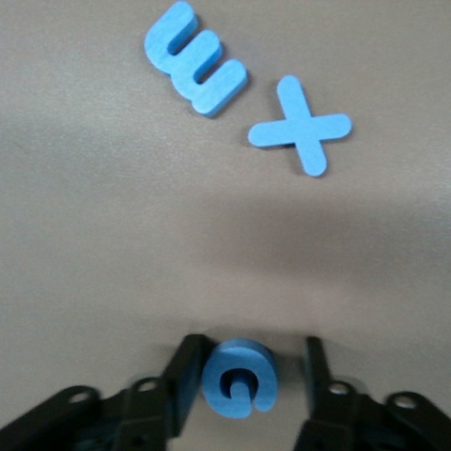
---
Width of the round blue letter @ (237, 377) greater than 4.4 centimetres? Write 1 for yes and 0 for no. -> 0
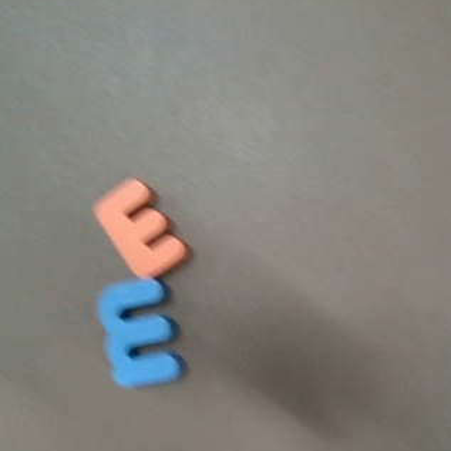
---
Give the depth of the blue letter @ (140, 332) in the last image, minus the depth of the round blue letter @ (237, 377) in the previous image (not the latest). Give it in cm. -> 4.4
